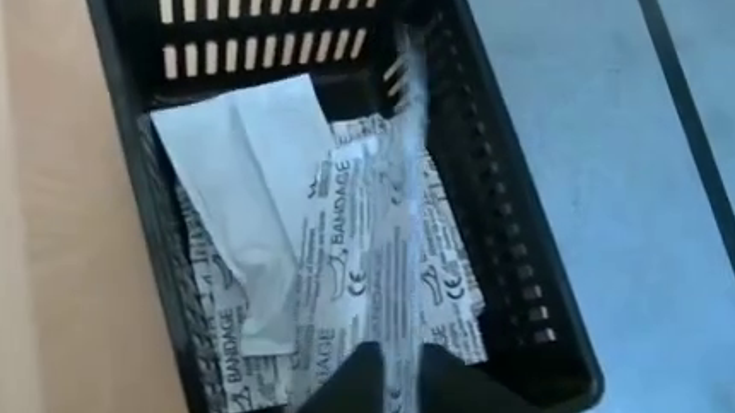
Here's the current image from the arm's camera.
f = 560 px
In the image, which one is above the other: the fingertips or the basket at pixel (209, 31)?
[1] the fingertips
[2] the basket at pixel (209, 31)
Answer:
2
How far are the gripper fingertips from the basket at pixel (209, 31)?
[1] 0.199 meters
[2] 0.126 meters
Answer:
2
